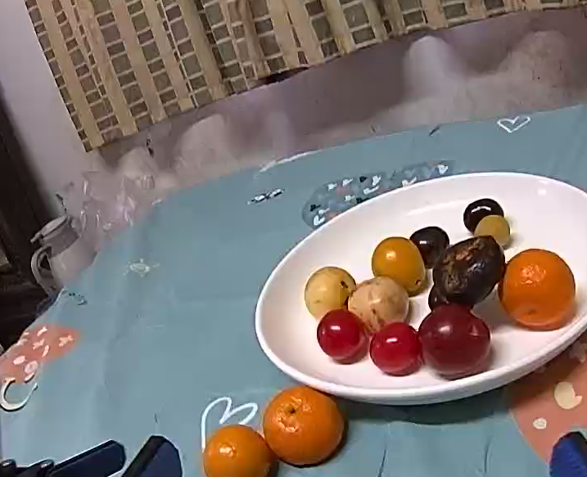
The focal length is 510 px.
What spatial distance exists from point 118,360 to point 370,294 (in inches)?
10.19

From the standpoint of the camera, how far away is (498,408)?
0.790 feet

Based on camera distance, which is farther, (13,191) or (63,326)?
(13,191)

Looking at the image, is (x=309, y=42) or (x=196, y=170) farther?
(x=196, y=170)

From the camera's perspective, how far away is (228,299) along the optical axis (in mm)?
458

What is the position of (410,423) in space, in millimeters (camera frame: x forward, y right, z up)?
(255, 62, -100)

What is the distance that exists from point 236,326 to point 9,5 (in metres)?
1.536

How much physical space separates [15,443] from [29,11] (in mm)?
1302

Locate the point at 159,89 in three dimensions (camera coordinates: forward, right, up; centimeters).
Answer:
(126.2, -36.0, 39.6)

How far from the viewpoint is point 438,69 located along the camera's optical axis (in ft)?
3.413

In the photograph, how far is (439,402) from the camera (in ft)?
0.792

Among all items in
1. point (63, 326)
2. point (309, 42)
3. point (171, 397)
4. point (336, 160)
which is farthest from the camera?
point (309, 42)

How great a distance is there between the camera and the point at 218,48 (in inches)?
41.26

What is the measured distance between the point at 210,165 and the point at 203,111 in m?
0.156

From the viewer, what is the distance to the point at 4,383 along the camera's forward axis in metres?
0.486

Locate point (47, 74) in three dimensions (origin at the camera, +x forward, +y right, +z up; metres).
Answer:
(1.417, -0.793, 0.536)

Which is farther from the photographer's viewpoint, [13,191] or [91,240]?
[13,191]

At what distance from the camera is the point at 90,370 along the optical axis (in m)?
0.450

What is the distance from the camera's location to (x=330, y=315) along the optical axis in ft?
1.036

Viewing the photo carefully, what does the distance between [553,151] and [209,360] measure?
0.393m

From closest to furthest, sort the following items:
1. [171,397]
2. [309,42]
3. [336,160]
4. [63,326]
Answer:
[171,397] < [63,326] < [336,160] < [309,42]

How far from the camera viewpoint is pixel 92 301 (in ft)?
1.942

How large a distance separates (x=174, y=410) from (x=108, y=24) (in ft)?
3.777
